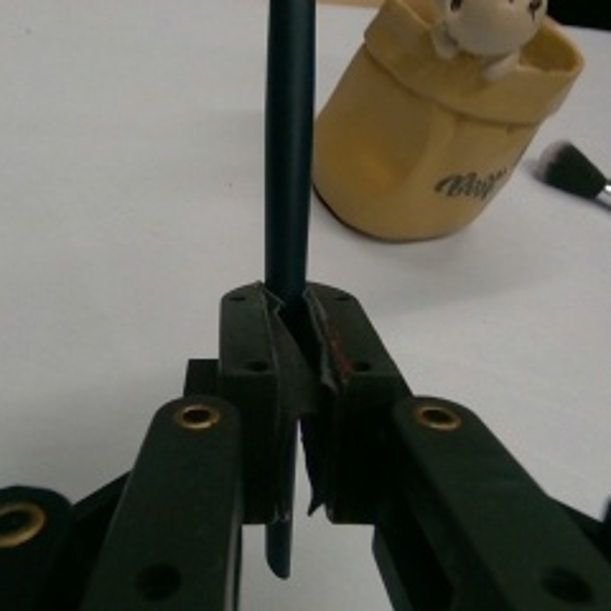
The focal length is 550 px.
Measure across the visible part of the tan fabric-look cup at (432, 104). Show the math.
True span ≈ 7.4 cm
Edge pixels: (357, 54), (518, 161)
Span in the image = √((518 - 357)² + (161 - 54)²) = 193 px
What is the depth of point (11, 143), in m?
0.21
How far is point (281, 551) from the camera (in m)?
0.10
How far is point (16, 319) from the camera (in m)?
0.16
